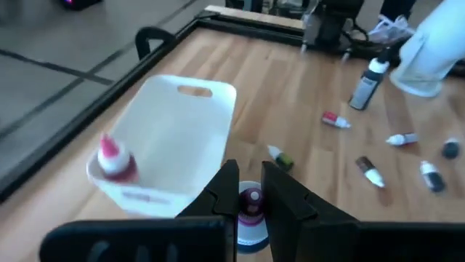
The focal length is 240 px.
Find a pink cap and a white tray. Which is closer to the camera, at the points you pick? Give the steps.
Pink cap: at (110, 150), depth ≈ 23.0 cm
White tray: at (171, 126), depth ≈ 35.5 cm
Depths: 23.0 < 35.5
Closer to the camera: pink cap
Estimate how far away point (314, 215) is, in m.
0.061
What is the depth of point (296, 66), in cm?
56.2
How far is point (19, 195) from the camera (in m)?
0.304
